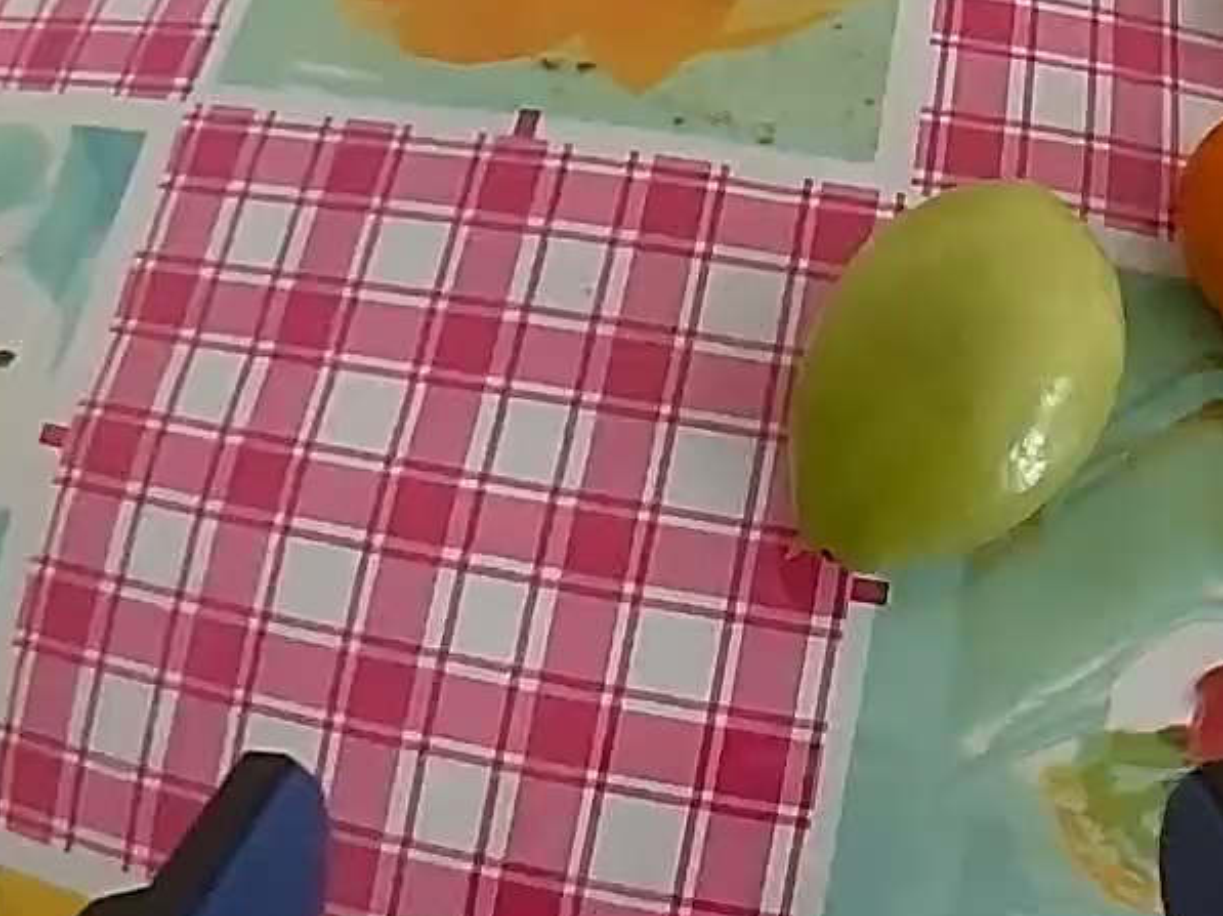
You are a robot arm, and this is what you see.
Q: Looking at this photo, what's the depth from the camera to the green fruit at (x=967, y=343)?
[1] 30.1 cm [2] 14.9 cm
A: 2
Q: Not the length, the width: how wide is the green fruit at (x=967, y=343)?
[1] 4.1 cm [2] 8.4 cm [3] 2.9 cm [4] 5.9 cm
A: 1
